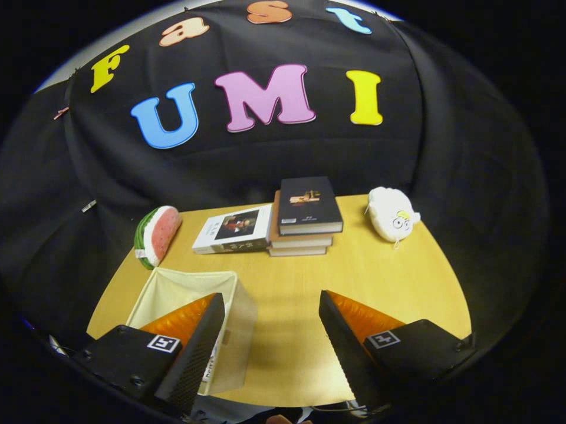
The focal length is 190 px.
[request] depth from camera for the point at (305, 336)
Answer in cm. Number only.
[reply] 33
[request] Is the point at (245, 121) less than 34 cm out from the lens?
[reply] No
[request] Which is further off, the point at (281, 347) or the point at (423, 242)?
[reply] point at (423, 242)
